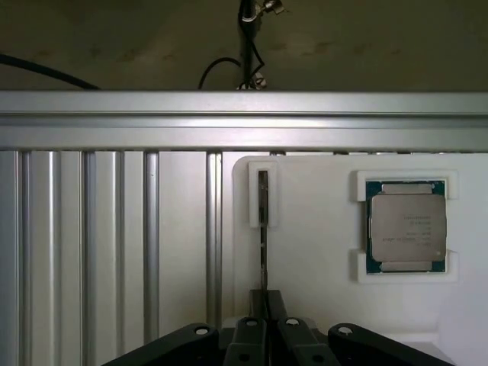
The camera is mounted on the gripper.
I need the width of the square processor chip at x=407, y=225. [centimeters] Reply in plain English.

About 4.4 centimetres, judging by the image.

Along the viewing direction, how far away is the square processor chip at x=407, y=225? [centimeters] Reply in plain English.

About 16.7 centimetres.

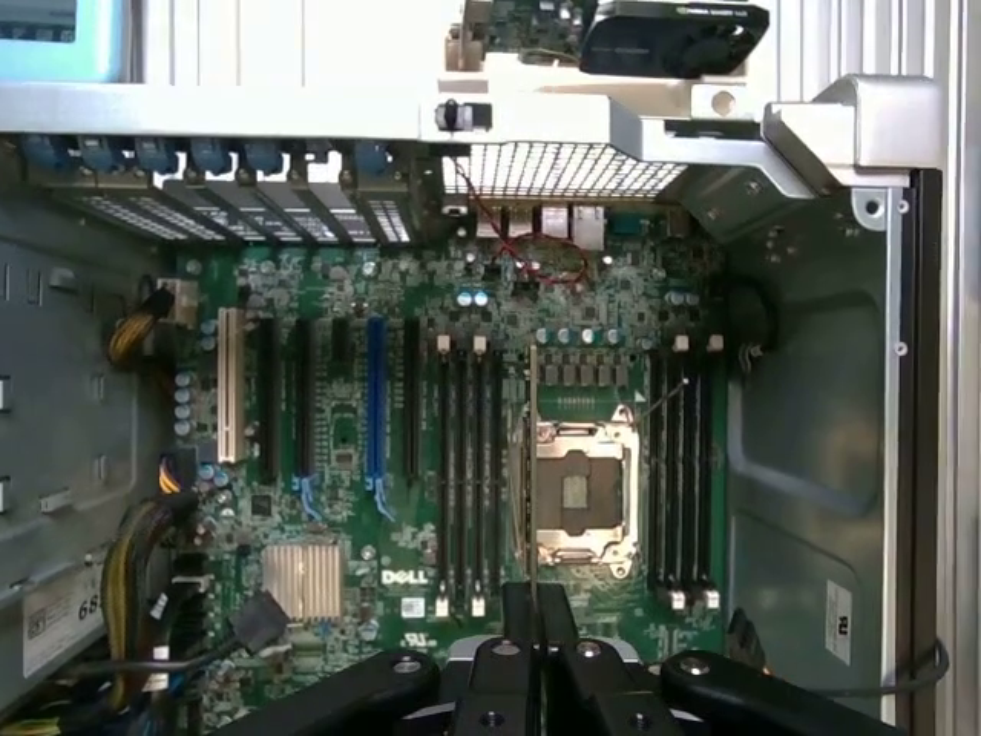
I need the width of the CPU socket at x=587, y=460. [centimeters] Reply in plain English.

About 6.2 centimetres, judging by the image.

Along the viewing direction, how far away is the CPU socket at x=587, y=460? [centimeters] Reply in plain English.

About 35.5 centimetres.

